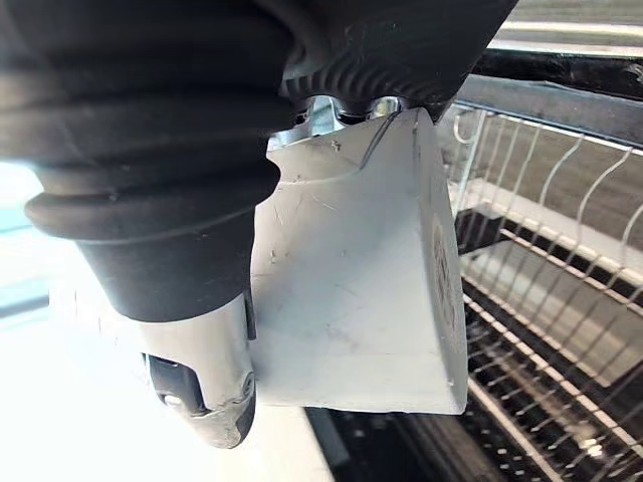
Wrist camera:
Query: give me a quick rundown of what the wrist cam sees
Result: A black ribbed sleeve with a silver-and-black tip fills the upper left, next to a scuffed white block-shaped part. On the right there's a metal wire rack with dark rails. The left side is badly overexposed.
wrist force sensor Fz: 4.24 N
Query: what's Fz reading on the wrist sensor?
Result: Fz is reading 4.24 N.
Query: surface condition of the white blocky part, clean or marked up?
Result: Scuffed and scratched
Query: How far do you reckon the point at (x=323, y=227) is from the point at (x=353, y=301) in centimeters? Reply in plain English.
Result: Approximately 2.0 centimeters.
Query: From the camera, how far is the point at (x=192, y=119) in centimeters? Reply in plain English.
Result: Around 4.4 centimeters.
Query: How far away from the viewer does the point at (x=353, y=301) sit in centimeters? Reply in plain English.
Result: The camera is 7.7 centimeters from the point at (x=353, y=301).
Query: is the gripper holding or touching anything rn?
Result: I can't see it clearly gripping anything, and whether it's touching something isn't clear from this view.
